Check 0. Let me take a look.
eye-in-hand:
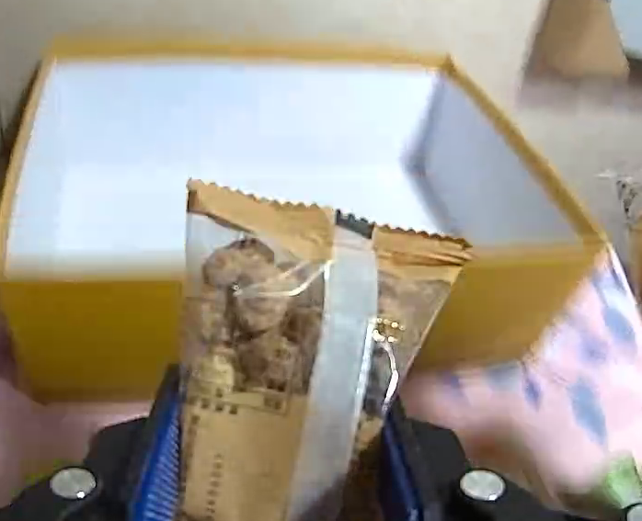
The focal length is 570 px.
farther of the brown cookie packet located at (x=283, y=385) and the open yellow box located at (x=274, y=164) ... open yellow box
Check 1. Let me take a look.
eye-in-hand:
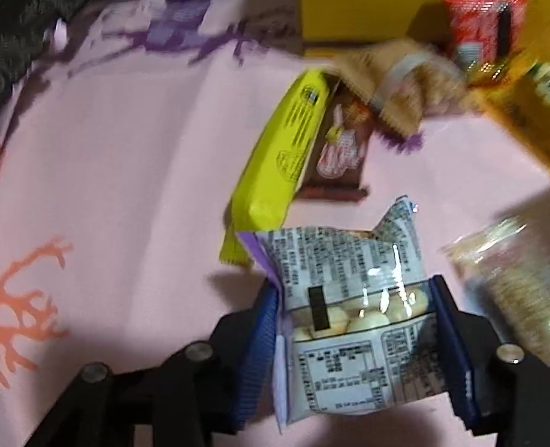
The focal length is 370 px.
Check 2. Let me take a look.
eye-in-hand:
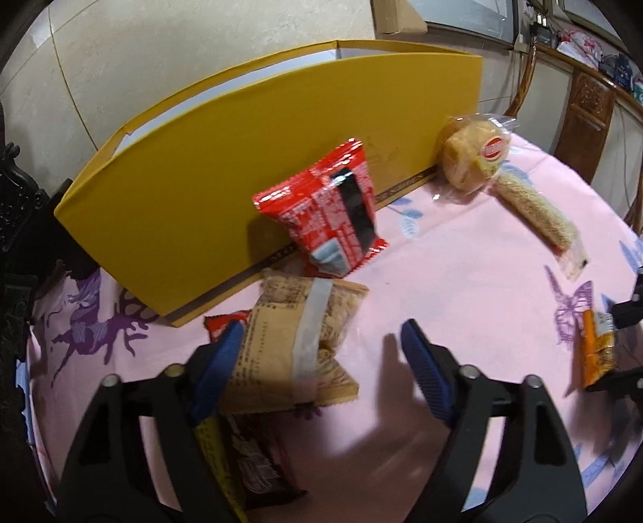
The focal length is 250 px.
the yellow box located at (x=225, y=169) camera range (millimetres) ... 104
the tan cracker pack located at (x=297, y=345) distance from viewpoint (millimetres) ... 98
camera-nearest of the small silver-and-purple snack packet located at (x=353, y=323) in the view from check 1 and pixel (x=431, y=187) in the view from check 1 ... small silver-and-purple snack packet located at (x=353, y=323) in the view from check 1
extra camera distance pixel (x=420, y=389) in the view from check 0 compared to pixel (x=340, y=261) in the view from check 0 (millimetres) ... 245
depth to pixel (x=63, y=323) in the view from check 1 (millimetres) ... 170
